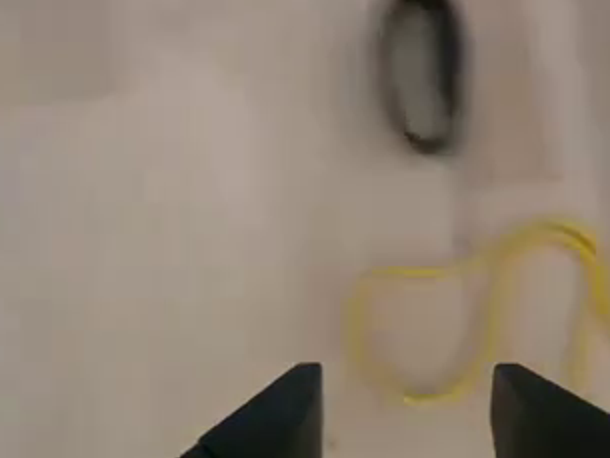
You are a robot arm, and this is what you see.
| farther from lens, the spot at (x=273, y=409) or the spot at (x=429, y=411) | spot at (x=429, y=411) |
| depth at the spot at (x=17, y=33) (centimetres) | 21 |
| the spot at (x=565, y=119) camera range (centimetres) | 20 |
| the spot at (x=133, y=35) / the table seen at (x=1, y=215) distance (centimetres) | 7 |
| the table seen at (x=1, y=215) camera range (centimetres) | 20 |
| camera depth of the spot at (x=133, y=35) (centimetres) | 21 |
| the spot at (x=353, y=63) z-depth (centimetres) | 21 |
